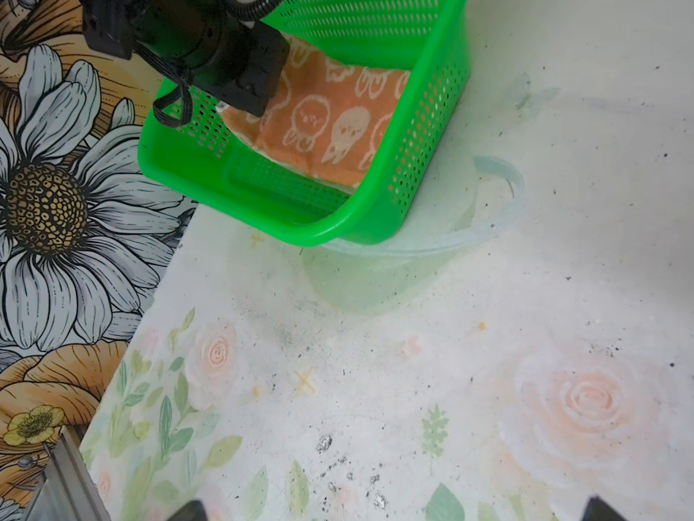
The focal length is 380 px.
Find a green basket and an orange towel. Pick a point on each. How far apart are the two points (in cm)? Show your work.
Green basket: at (376, 8), depth ≈ 37.5 cm
Orange towel: at (320, 128), depth ≈ 39.8 cm
Gap in the image plane ≈ 12.0 cm
Depth gap = 39.8 - 37.5 = 2.3 cm
Straight-line distance = √(gap in the image plane² + depth gap²) = √(12.0² + 2.3²) = 12.2 cm
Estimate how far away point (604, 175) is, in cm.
27.4
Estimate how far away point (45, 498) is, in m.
0.54
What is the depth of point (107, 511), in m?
0.46
